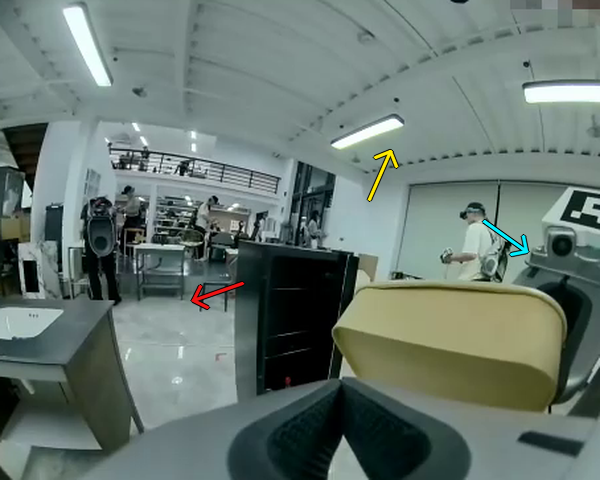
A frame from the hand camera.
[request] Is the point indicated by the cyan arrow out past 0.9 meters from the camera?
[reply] Yep
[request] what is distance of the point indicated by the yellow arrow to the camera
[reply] 3.51 meters
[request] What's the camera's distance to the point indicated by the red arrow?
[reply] 3.06 meters
